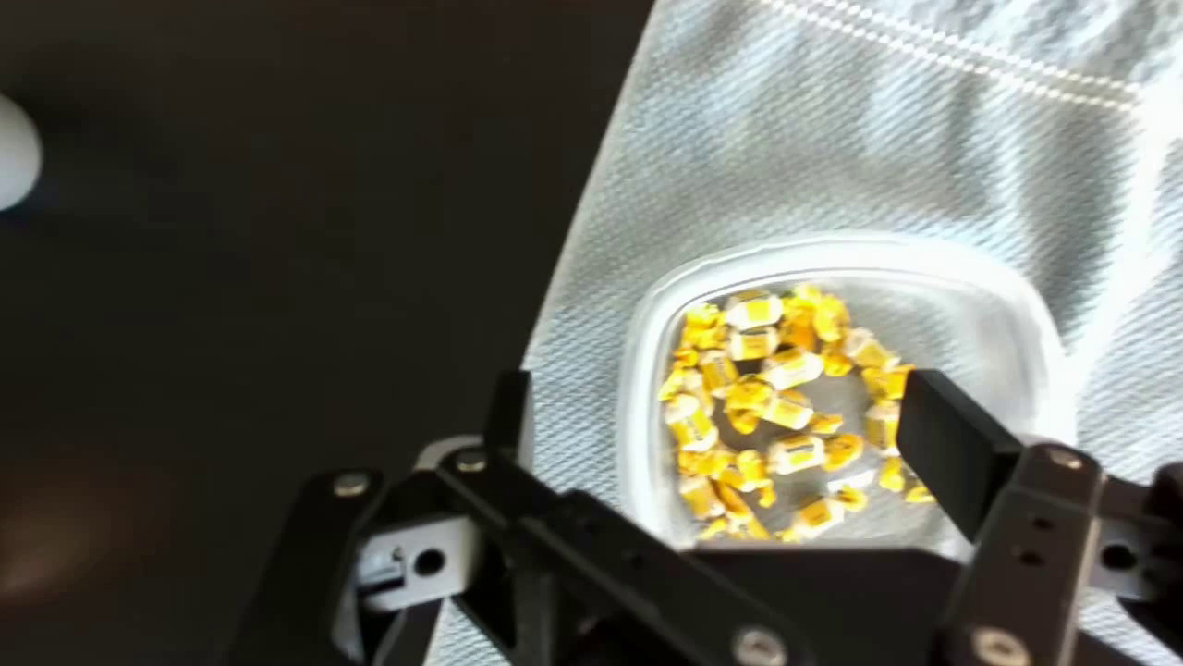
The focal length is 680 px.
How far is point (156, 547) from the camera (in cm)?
38.0
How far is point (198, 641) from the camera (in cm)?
38.3
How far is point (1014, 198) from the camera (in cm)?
30.2
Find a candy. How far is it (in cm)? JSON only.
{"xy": [790, 368], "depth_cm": 30.7}
